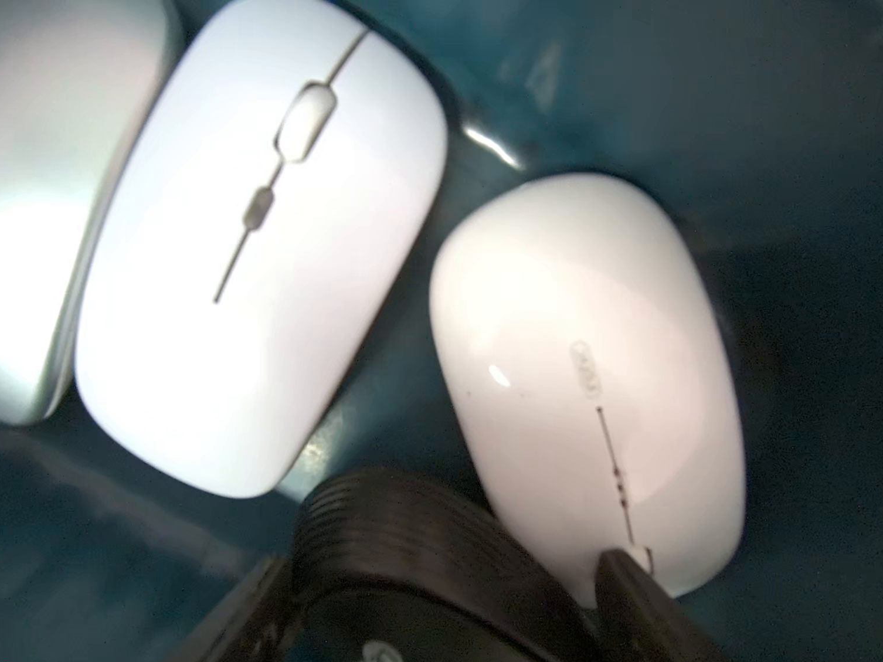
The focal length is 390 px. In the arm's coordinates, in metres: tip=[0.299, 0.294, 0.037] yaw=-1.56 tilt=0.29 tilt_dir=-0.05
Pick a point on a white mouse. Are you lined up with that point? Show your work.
White mouse: at (575, 331)
Where the gripper would land: (442, 577)
Error right in the picture ≈ 0.025 m
Error up in the picture ≈ 0.057 m
Picture right, in the arm's axes = (cos(yaw), sin(yaw)) = (cos(-1.56), sin(-1.56)) = (0.011, -1.000)
Picture up, in the arm's axes = (-sin(yaw), cos(yaw)) = (1.000, 0.011)
Move = error right · picture right + error up · picture up = 0.025 · (0.011, -1.000) + 0.057 · (1.000, 0.011) = (0.057, -0.024) m
New position = tip + move = (0.299, 0.294) + (0.057, -0.024) = (0.356, 0.270) m
Distance to move = √(0.057² + (-0.024)²) = 0.062 m
Lined up (within 0.02 m)? 0.062 ≥ 0.02, so no
